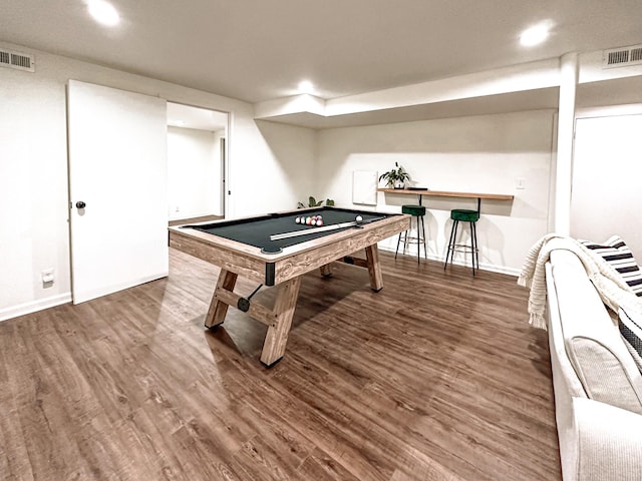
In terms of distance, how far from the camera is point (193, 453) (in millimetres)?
1521

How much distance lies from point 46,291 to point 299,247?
278 cm

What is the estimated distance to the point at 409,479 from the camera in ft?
4.61

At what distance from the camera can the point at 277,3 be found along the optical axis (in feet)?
7.05

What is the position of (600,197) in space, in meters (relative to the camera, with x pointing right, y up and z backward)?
(3.47, 0.53, -4.07)

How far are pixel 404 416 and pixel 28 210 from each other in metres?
3.58

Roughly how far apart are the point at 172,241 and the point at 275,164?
341 cm

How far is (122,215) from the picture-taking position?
356cm

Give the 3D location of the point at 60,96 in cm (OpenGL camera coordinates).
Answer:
(-246, 136, -309)

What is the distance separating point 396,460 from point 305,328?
1375 mm

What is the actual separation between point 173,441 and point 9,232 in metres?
2.65

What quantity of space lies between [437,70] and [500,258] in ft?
8.52

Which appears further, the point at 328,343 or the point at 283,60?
the point at 283,60

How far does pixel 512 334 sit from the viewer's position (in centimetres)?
271

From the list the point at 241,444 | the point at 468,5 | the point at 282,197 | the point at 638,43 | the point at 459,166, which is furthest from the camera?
the point at 282,197

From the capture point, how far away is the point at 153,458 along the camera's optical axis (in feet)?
4.89

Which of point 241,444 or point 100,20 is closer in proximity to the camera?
point 241,444

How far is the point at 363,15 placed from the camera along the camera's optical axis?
90.1 inches

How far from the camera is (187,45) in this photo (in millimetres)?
2846

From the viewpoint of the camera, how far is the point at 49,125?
3049 millimetres

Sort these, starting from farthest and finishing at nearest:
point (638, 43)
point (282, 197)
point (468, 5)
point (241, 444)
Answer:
point (282, 197), point (638, 43), point (468, 5), point (241, 444)

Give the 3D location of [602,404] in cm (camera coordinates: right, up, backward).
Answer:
(87, -51, -102)

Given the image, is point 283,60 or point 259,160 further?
point 259,160
